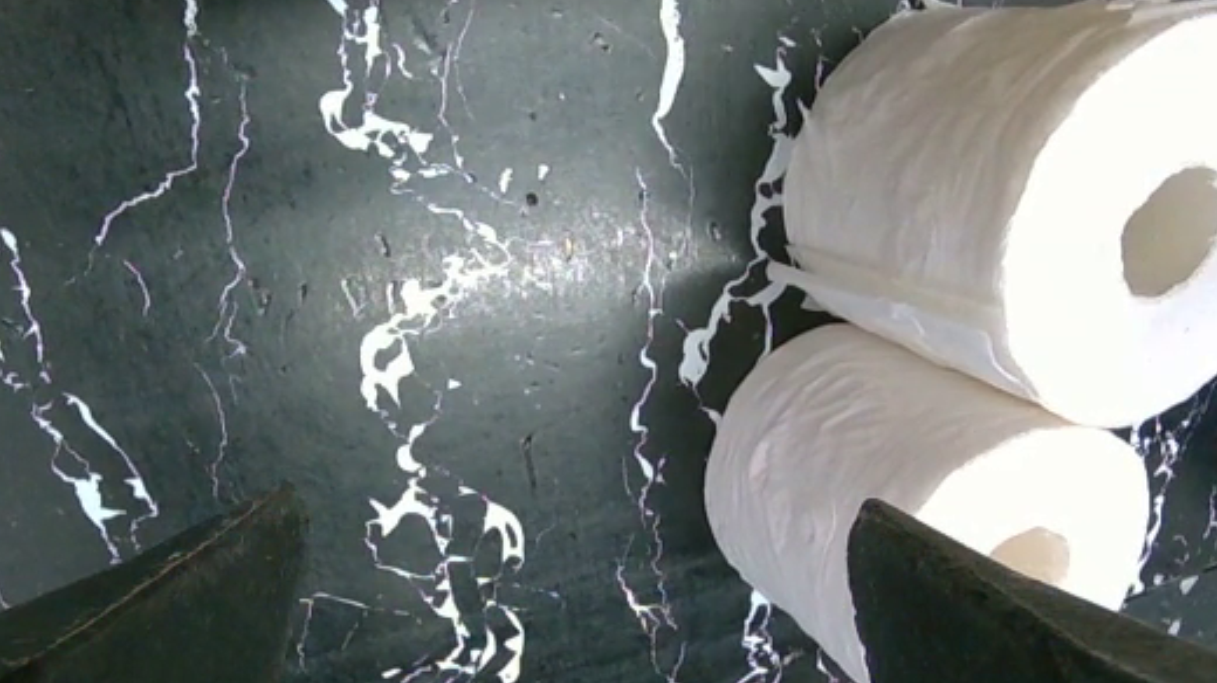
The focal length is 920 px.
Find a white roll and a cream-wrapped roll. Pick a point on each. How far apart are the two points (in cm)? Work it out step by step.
White roll: pixel (1059, 199), depth: about 21.8 cm
Cream-wrapped roll: pixel (841, 422), depth: about 28.5 cm
Offset across the image: about 6.4 cm
Depth offset = 28.5 - 21.8 = 6.7 cm
Distance = sqrt(offset across the image^2 + depth offset^2) = sqrt(6.4^2 + 6.7^2) = 9.3 cm
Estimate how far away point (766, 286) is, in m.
0.317
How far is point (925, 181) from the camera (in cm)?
24.2
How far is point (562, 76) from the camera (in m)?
0.265
